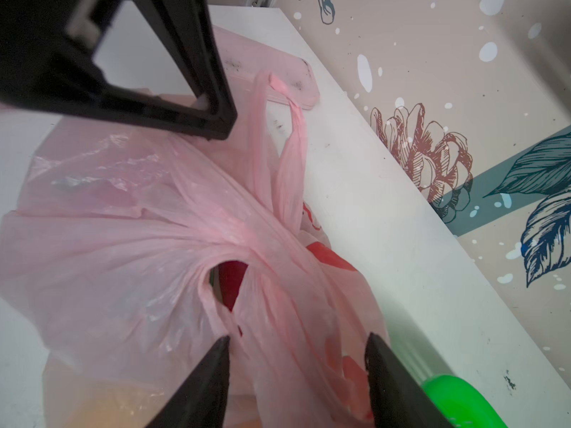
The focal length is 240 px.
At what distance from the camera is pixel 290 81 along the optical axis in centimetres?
37.5

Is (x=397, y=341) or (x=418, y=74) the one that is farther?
(x=418, y=74)

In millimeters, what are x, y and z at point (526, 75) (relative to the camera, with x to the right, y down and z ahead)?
(356, -192, 328)

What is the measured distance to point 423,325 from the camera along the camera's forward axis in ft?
1.12

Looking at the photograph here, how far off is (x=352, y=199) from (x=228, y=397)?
308 mm

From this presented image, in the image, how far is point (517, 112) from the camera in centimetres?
35.1

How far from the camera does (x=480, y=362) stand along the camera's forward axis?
1.202ft

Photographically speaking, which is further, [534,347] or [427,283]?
[534,347]

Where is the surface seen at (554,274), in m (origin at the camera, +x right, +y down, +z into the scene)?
(0.491, 0.103, 0.407)

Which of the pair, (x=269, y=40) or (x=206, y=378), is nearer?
(x=206, y=378)

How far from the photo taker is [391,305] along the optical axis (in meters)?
0.33

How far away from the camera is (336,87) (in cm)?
49.0

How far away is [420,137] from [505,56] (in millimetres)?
159

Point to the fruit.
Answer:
(231, 282)

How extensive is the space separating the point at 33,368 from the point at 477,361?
52.5 centimetres

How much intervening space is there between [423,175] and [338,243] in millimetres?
283

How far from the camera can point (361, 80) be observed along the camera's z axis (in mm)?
480

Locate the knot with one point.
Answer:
(227, 241)

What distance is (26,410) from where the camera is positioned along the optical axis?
166 mm
